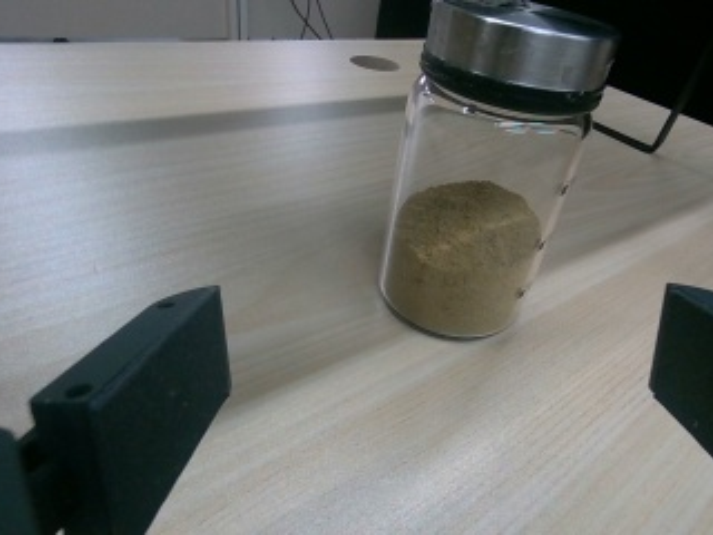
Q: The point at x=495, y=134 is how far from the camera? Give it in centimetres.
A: 15.9 centimetres
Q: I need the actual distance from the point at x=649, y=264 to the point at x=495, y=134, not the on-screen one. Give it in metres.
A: 0.180 metres
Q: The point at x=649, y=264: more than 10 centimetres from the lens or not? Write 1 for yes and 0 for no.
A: 1
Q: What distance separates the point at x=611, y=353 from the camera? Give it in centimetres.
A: 20.8 centimetres
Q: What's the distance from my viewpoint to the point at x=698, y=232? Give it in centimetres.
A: 31.4 centimetres
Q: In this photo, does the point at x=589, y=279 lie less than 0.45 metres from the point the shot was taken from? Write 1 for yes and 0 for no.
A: 1
